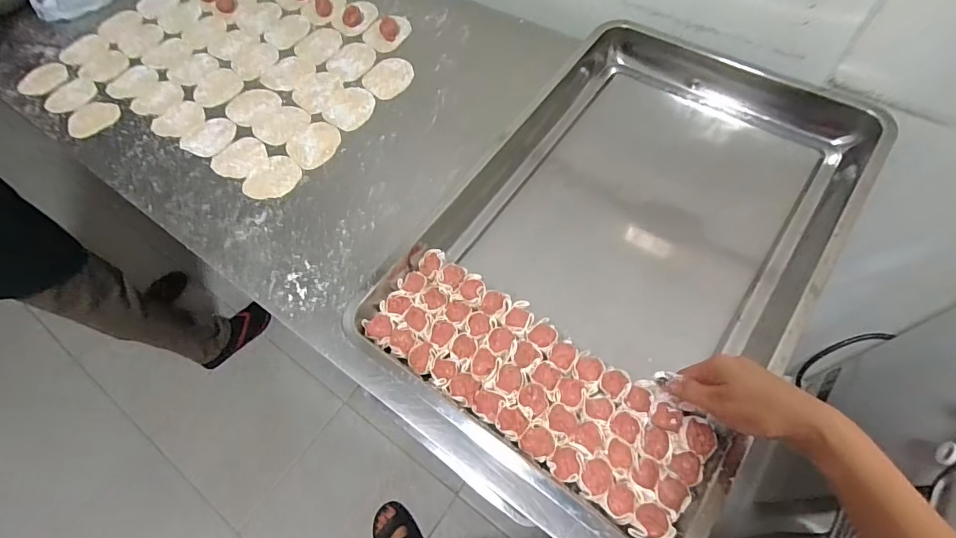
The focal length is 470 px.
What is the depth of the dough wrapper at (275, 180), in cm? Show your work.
Edges: (249, 197), (294, 161)
Actual size: about 8.0 cm
Size in the image = sqrt((294 - 249)^2 + (197 - 161)^2) = 58 px
Depth = focal length * actual size / size in the image = 470 * 8.0 / 58 = 64.8 cm
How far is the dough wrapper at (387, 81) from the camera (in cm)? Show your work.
Edges: (408, 61), (373, 95)
Actual size: about 7.6 cm
Size in the image = sqrt((408 - 373)^2 + (95 - 61)^2) = 49 px
Depth = focal length * actual size / size in the image = 470 * 7.6 / 49 = 72.9 cm
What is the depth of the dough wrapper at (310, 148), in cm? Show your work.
Edges: (293, 161), (338, 129)
Actual size: about 7.9 cm
Size in the image = sqrt((338 - 293)^2 + (161 - 129)^2) = 55 px
Depth = focal length * actual size / size in the image = 470 * 7.9 / 55 = 67.5 cm
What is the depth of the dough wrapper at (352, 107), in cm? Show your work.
Edges: (364, 88), (339, 129)
Actual size: about 7.3 cm
Size in the image = sqrt((364 - 339)^2 + (129 - 88)^2) = 48 px
Depth = focal length * actual size / size in the image = 470 * 7.3 / 48 = 71.5 cm
